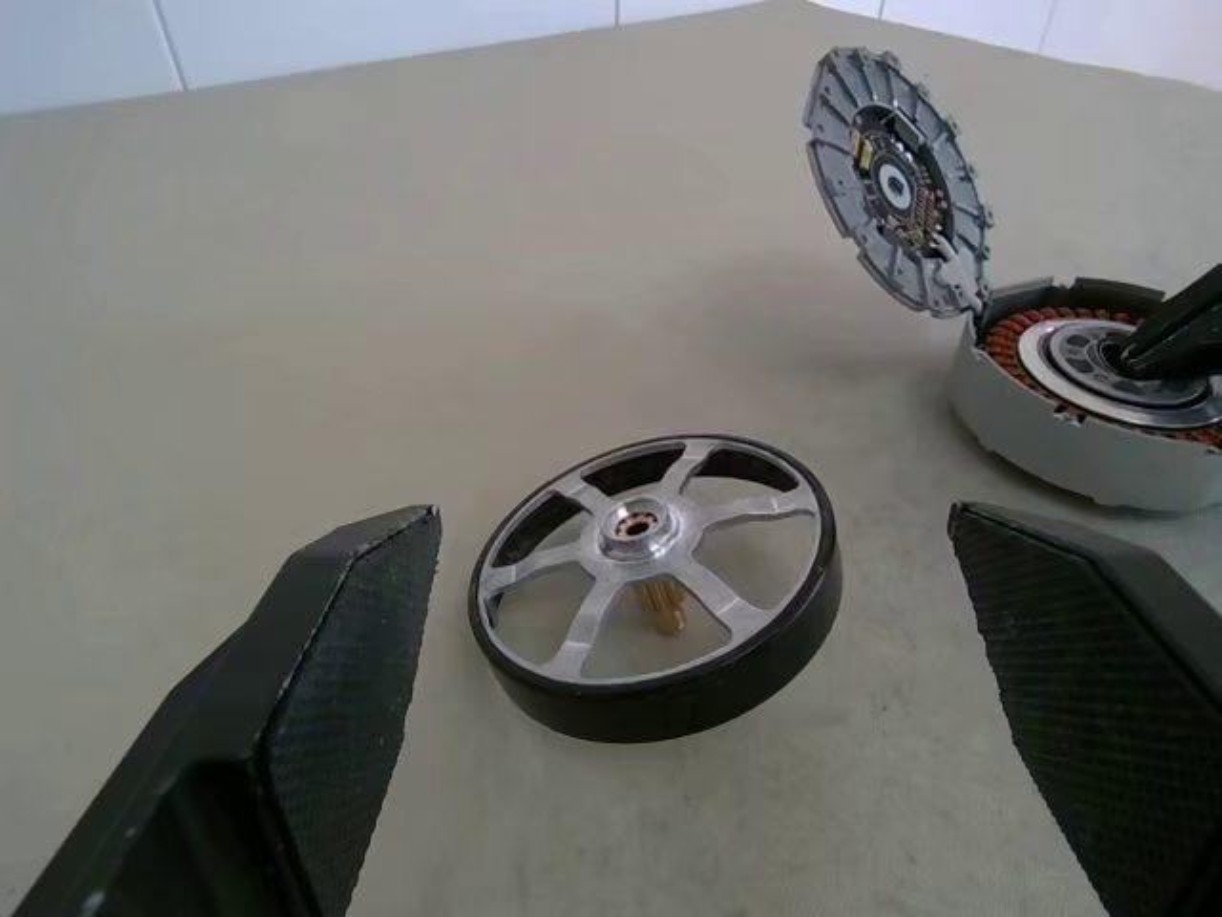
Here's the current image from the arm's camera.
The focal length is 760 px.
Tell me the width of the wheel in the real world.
76mm
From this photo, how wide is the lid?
43mm
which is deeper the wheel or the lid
the lid
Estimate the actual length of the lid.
88mm
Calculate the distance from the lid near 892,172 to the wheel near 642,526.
148mm
